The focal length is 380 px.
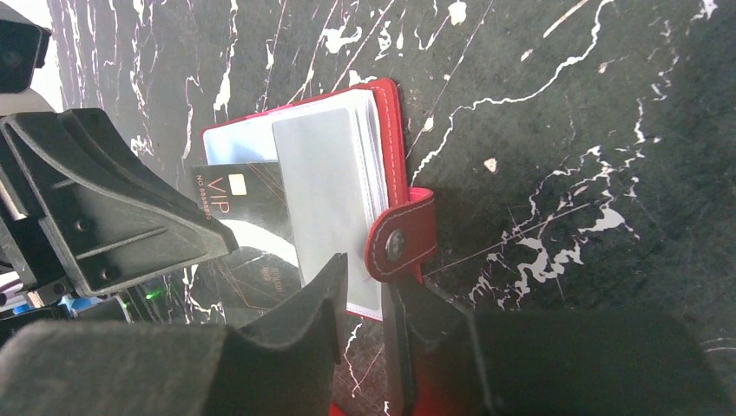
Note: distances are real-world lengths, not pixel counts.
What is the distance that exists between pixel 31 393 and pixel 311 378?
0.043 metres

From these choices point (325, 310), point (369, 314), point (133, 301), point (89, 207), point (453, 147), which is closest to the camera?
point (325, 310)

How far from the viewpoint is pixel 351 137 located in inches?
5.76

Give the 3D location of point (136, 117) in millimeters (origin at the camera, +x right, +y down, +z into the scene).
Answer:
(-206, -84, 331)

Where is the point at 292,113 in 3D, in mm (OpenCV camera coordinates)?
(-34, -44, 168)

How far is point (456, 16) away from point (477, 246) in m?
0.076

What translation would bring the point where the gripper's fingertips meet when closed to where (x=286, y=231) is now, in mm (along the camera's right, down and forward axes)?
(-39, -9, 40)

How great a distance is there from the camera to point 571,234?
0.111 meters

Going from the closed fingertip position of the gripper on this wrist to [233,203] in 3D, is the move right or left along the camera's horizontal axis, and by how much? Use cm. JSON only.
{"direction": "left", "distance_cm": 7.4}

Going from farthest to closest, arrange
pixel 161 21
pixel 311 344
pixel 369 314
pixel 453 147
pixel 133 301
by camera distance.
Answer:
pixel 133 301 → pixel 161 21 → pixel 369 314 → pixel 453 147 → pixel 311 344

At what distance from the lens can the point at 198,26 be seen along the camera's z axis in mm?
222

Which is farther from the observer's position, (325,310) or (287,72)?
(287,72)

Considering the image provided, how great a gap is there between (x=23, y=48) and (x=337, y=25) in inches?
7.12

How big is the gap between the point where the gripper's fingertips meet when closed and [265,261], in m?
0.078

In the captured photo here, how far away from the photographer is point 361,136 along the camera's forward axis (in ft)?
0.476

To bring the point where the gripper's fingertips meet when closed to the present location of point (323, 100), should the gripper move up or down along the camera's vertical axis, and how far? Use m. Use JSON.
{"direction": "up", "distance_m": 0.065}

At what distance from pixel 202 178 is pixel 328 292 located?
14.1cm

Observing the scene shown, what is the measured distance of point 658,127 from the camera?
91 mm

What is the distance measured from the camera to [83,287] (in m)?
0.199

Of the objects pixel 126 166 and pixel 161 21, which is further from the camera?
pixel 161 21

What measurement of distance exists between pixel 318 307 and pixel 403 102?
0.084 metres

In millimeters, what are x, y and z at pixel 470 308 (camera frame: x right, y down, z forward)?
(39, 36, 142)

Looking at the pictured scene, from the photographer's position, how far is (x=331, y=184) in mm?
162

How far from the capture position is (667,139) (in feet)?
0.296

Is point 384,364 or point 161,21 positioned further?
point 161,21

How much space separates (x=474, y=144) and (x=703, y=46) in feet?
0.194

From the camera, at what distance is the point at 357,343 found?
7.70 inches
